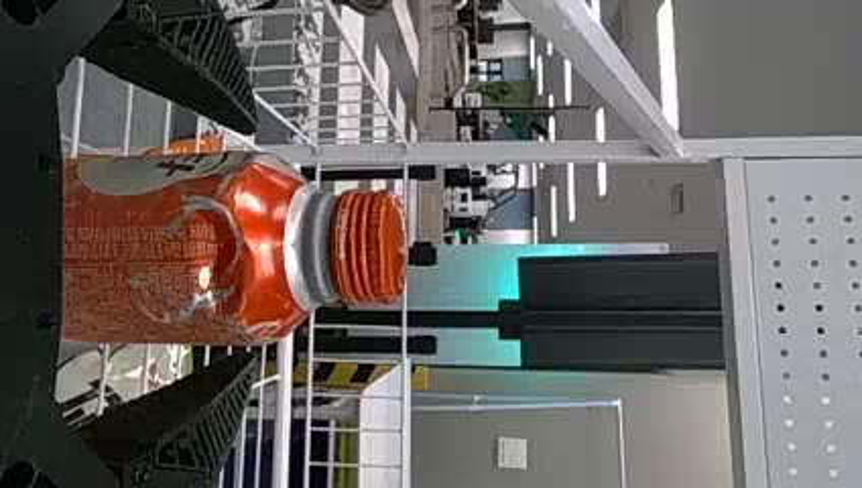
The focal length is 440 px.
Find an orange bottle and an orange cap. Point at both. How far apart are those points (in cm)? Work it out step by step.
Orange bottle: pixel (153, 253), depth ≈ 12.2 cm
Orange cap: pixel (371, 247), depth ≈ 13.3 cm
Offset across the image ≈ 6.0 cm
Depth offset = 13.3 - 12.2 = 1.1 cm
Straight-line distance = √(offset across the image² + depth offset²) = √(6.0² + 1.1²) = 6.1 cm
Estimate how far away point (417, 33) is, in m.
6.12
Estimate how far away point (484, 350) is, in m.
1.98
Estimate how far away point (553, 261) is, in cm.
129.2
